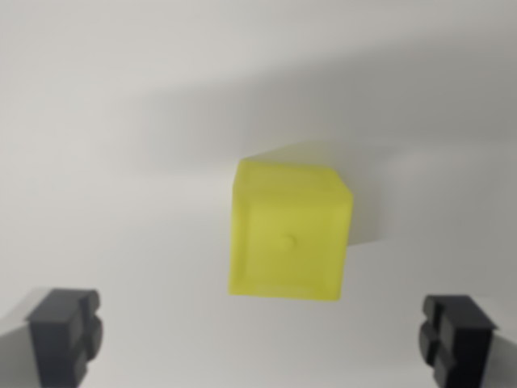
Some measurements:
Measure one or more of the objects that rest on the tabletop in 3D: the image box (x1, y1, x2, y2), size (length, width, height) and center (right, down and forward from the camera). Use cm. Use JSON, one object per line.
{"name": "yellow cube", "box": [229, 159, 353, 300], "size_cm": [5.5, 5.3, 5.2], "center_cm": [1.4, 1.6, 21.4]}

